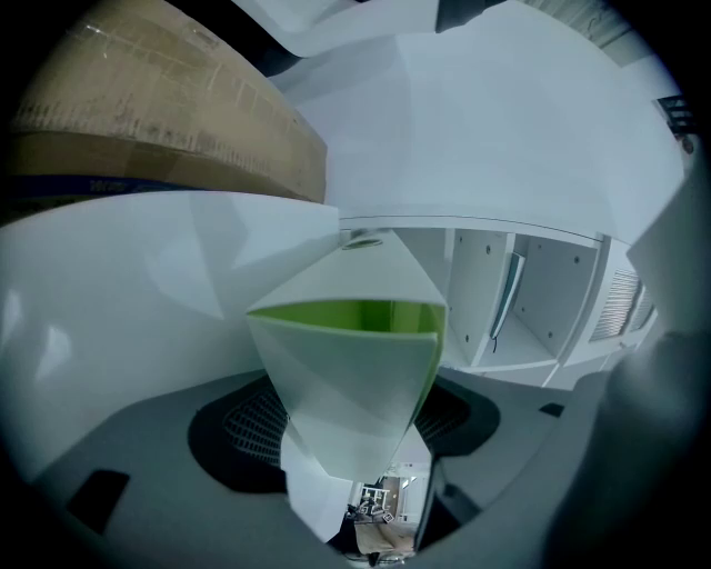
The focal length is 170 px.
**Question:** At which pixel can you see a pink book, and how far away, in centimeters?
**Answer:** This photo doesn't show any pink book.

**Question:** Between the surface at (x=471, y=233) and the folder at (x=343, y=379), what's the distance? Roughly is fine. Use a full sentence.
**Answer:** The vector from the surface at (x=471, y=233) to the folder at (x=343, y=379) has a length of 37 cm.

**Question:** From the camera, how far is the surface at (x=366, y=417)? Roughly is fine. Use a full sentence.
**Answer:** In camera coordinates, the surface at (x=366, y=417) has a depth of 6 cm.

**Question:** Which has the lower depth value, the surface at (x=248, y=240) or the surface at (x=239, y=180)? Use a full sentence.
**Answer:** The surface at (x=248, y=240) and the surface at (x=239, y=180) differ in depth, and the closer of them is the surface at (x=248, y=240).

